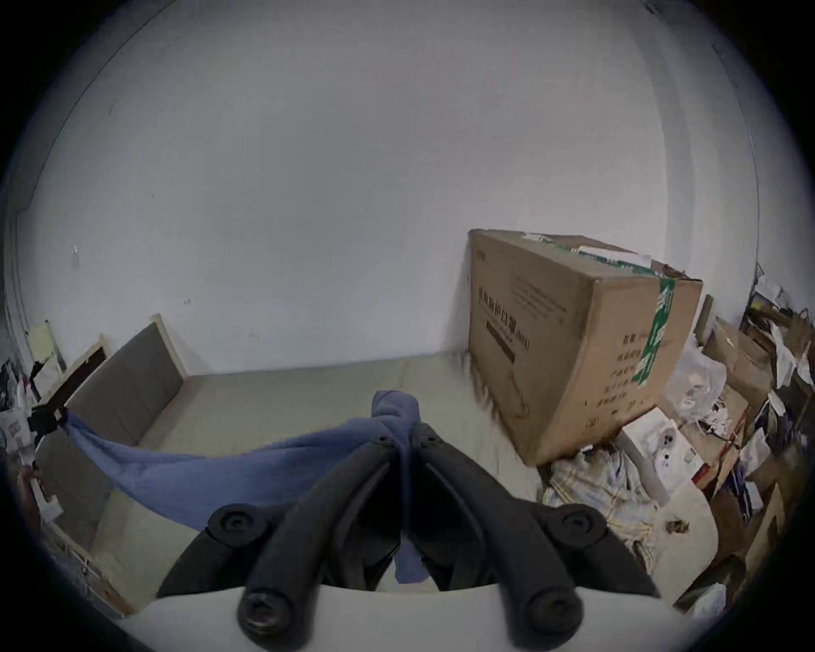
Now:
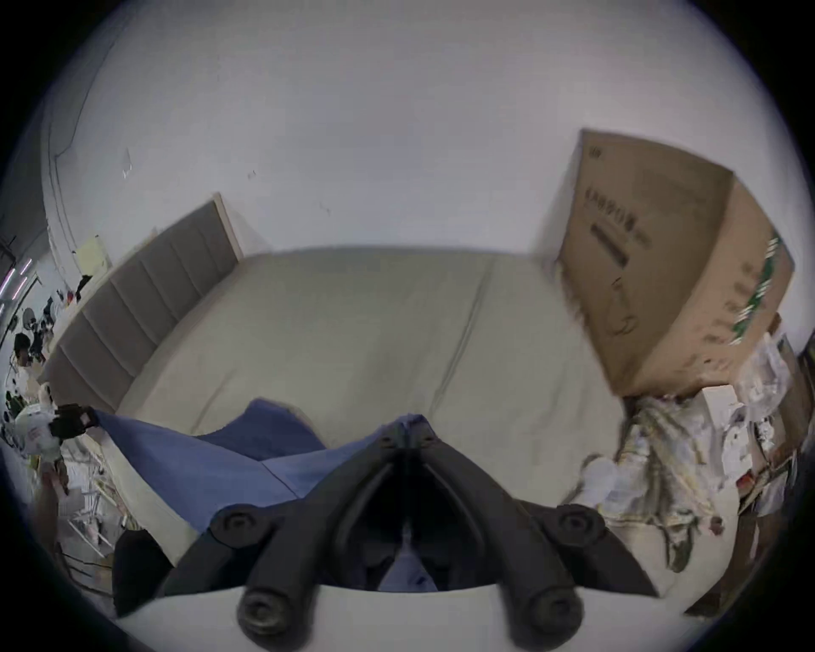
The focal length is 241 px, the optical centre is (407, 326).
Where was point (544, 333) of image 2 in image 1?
[455, 429]
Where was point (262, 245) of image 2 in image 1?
[204, 366]
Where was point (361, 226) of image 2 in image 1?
[290, 349]
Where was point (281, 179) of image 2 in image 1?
[213, 306]
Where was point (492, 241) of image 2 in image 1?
[405, 347]
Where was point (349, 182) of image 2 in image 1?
[273, 311]
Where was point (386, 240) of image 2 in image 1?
[313, 359]
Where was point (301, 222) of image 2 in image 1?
[236, 346]
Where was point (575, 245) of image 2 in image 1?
[478, 338]
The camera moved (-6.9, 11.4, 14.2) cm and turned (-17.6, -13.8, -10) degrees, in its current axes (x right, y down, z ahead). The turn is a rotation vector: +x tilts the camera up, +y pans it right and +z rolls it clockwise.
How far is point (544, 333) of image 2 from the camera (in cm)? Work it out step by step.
Match in image 1: (455, 429)
Lens distortion: too large to triangulate
Depth ≈ 52.7 cm
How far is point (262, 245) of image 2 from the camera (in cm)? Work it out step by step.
Match in image 1: (204, 366)
Lens distortion: too large to triangulate
Depth ≈ 101.9 cm
